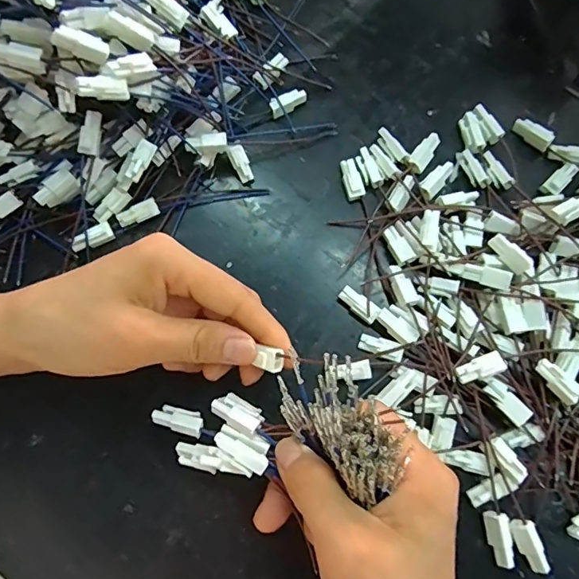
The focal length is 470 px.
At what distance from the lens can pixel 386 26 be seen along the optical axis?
32.8cm

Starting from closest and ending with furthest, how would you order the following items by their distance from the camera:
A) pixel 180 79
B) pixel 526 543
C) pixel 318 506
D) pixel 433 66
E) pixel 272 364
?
1. pixel 318 506
2. pixel 272 364
3. pixel 526 543
4. pixel 180 79
5. pixel 433 66

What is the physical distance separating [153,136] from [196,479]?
0.200 m

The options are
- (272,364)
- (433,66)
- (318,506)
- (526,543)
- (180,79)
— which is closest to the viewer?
(318,506)

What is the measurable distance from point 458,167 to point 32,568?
0.333 meters

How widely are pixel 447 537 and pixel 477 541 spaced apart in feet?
0.250

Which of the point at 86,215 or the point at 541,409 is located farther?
the point at 86,215

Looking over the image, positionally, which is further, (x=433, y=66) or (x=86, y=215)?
(x=433, y=66)

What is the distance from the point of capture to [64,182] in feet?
0.913

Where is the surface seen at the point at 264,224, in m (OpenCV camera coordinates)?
(-0.015, -0.040, 0.294)

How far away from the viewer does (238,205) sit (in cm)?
29.7

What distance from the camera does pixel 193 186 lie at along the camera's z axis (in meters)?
0.297

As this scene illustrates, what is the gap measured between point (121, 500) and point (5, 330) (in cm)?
11.7

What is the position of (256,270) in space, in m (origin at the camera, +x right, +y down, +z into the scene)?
(-0.020, -0.012, 0.286)

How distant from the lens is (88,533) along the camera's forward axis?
25.4 cm

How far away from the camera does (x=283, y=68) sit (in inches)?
12.28

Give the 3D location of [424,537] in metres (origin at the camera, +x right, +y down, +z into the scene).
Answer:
(0.052, 0.096, 0.186)

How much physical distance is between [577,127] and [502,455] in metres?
0.217

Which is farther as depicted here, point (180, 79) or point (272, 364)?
point (180, 79)

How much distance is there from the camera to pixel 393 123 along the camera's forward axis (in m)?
0.309

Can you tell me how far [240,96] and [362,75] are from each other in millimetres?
84

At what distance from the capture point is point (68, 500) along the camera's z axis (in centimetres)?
25.7

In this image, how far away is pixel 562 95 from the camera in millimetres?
314
